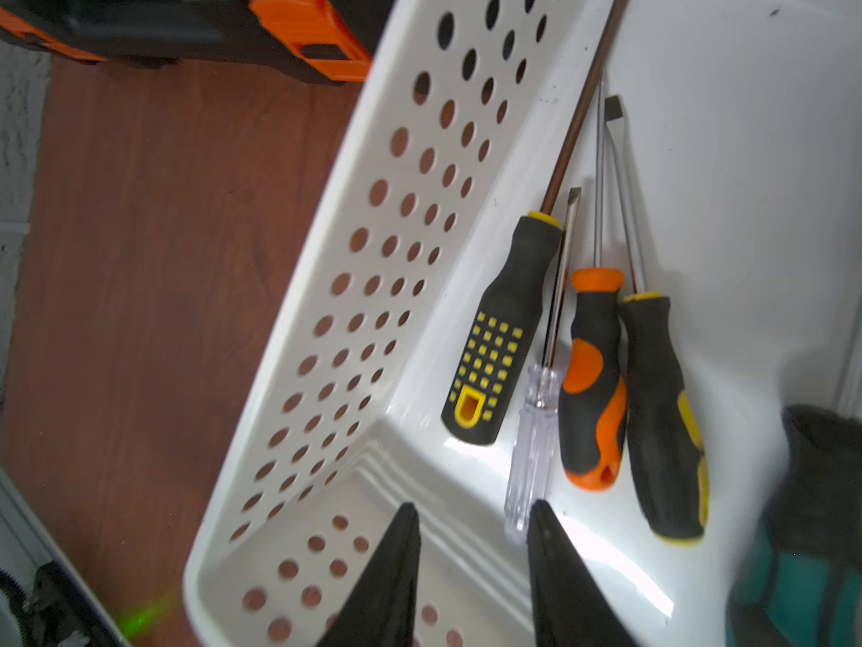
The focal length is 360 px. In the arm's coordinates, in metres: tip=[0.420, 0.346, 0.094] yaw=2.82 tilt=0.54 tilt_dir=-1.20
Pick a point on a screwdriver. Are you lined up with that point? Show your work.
Screwdriver: at (665, 436)
Going straight down, the gripper lands at: (529, 427)
Offset right in the picture ≈ 0.051 m
Offset up in the picture ≈ 0.008 m, after correcting for the viewing angle (in raw pixels, the point is below the landing spot)
Picture right, in the arm's axes = (cos(yaw), sin(yaw)) = (cos(2.82), sin(2.82)) = (-0.949, 0.316)
Picture up, in the arm's axes = (-sin(yaw), cos(yaw)) = (-0.316, -0.949)
Move = offset right × picture right + offset up × picture up = 0.051 × (-0.949, 0.316) + 0.008 × (-0.316, -0.949) = (-0.051, 0.009) m
Target = tip + move = (0.420, 0.346) + (-0.051, 0.009) = (0.369, 0.355) m
Length of the move = √((-0.051)² + 0.009²) = 0.052 m
Lined up (within 0.02 m)? 0.052 ≥ 0.02, so no
